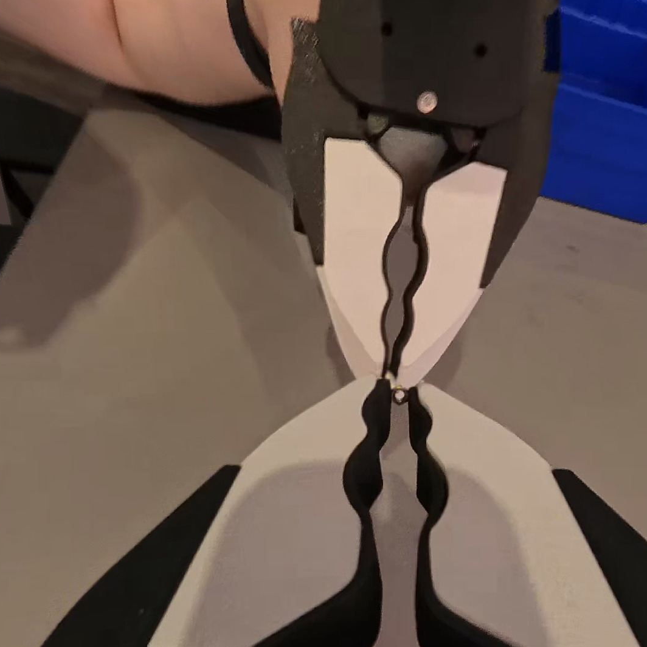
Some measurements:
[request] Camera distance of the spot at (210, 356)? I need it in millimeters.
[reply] 345
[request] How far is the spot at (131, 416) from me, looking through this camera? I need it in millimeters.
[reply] 319
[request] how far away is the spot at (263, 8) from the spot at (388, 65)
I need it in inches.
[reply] 4.6
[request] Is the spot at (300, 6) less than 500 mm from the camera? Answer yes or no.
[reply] Yes.
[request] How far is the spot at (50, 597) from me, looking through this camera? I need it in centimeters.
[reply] 26.1
